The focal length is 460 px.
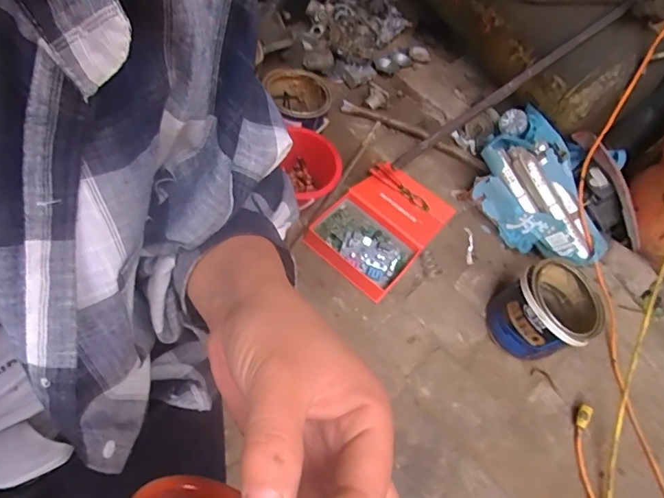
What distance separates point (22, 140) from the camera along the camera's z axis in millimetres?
185

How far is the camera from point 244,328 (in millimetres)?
200

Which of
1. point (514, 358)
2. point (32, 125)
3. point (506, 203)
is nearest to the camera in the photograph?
point (32, 125)

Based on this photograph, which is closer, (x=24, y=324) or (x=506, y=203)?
(x=24, y=324)

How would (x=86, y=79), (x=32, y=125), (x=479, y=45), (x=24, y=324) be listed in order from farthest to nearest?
(x=479, y=45) → (x=24, y=324) → (x=32, y=125) → (x=86, y=79)

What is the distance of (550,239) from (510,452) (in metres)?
0.469

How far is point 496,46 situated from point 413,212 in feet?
1.667

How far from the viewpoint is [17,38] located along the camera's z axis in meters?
0.160

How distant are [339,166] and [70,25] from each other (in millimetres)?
817

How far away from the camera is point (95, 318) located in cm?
24.5

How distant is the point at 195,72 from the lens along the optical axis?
237 mm

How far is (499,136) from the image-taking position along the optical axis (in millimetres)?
1136

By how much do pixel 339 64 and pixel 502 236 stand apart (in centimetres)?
63.6

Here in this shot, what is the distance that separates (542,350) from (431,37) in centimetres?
100.2

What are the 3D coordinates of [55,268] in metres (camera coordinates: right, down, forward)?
(-0.132, 0.009, 0.212)

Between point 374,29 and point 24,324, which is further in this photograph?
point 374,29

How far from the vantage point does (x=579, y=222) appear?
1067 mm

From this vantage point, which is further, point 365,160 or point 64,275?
point 365,160

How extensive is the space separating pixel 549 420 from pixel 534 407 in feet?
0.104

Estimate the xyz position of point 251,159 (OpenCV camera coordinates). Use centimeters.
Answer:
(-5.2, -5.7, 29.1)

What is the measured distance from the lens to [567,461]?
86.0cm

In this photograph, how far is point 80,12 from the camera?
15.1 cm

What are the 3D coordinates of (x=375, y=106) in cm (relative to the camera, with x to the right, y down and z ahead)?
(11.7, -38.6, 125.3)
